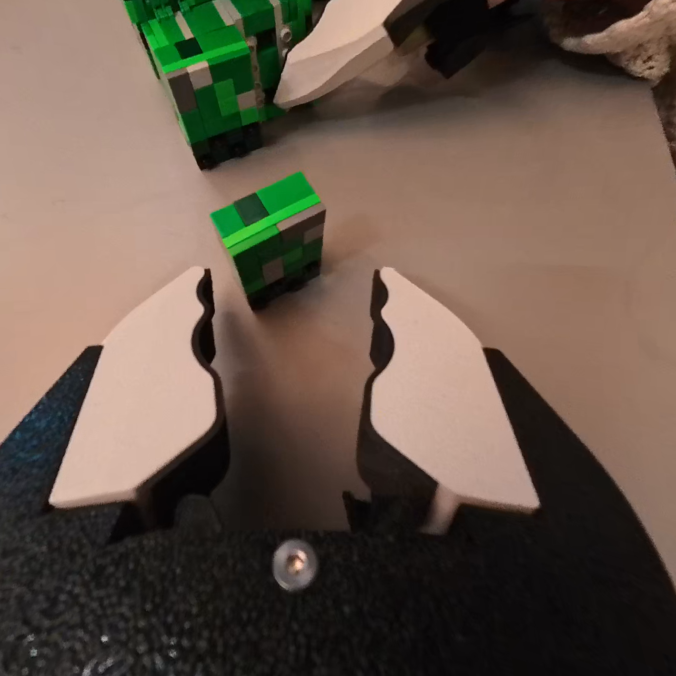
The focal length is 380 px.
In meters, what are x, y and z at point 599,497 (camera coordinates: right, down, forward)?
(0.041, 0.025, 0.070)

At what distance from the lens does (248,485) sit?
0.14 meters

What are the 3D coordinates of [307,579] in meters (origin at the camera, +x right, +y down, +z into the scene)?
(-0.005, 0.031, 0.054)

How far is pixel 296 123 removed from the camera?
17.8 centimetres

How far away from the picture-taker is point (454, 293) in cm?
16.3

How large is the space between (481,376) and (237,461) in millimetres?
90

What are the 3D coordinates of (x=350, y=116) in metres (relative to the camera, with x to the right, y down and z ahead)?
(0.005, -0.111, 0.182)

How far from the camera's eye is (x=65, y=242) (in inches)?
5.96

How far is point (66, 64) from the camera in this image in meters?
0.17

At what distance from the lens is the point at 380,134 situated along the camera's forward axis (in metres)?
0.18

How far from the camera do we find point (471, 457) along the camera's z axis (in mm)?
73

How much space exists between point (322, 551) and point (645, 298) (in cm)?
17.6

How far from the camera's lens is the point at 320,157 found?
6.87 inches

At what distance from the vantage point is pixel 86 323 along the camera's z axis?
0.473ft

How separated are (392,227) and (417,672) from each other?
0.488 feet
